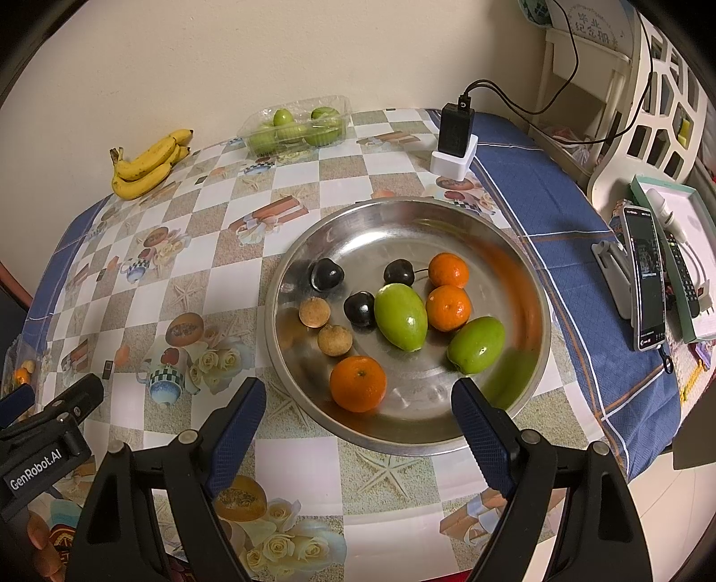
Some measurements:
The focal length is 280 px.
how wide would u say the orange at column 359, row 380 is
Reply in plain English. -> The orange at column 359, row 380 is approximately 40 mm in width.
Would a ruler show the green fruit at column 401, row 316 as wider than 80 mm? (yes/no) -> no
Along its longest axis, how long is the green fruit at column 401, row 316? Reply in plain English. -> End to end, the green fruit at column 401, row 316 spans about 54 mm.
